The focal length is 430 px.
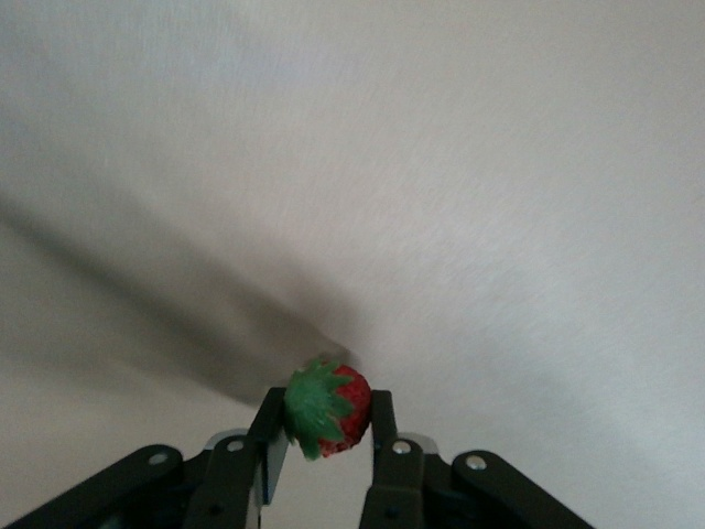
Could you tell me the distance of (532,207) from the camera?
160mm

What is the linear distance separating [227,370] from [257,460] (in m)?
0.053

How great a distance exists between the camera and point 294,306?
157 mm

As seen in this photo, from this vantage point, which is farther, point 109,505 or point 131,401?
point 131,401

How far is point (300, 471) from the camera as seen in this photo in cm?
17.7

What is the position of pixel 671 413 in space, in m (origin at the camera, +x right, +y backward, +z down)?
(0.147, -0.197, 0.067)

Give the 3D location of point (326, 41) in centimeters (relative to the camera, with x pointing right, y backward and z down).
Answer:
(-0.9, -13.5, -7.3)

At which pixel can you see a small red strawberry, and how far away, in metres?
(344, 413), 0.137 metres

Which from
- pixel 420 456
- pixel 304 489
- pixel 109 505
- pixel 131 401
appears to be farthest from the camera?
pixel 304 489

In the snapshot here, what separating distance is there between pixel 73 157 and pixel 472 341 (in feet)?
0.509

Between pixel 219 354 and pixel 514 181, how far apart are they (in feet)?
0.414

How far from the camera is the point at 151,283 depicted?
14.8cm

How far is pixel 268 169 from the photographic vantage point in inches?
5.64

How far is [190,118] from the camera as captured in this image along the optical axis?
13.6 cm

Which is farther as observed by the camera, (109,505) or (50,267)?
(50,267)

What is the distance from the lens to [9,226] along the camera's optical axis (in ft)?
0.448

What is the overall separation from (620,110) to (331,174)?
109 millimetres

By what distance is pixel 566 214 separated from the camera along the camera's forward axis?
16.2cm
